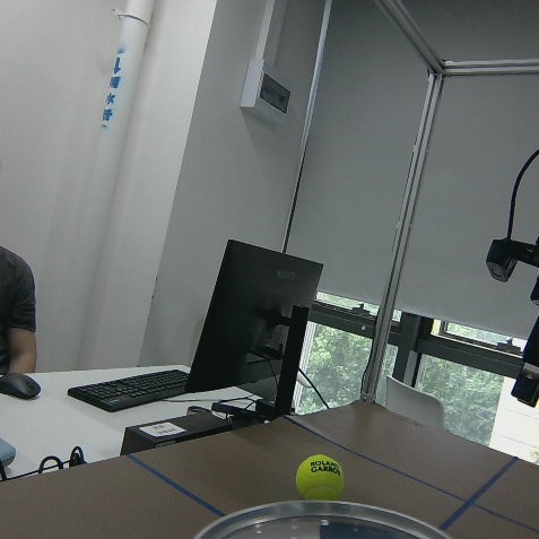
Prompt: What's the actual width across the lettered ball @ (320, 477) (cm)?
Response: Probably around 6.5 centimeters.

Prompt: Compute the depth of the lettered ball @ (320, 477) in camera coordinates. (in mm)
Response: Depth: 721 millimeters.

